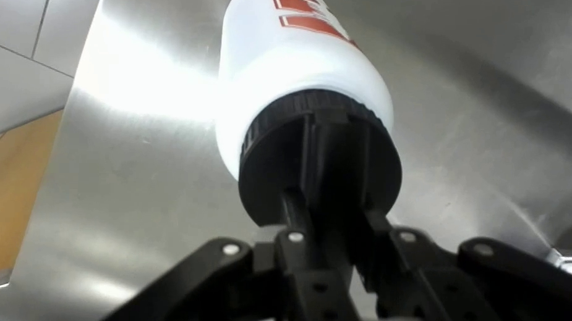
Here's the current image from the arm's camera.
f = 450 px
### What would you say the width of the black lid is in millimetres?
59 millimeters wide.

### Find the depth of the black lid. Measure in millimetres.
Roughly 149 millimeters.

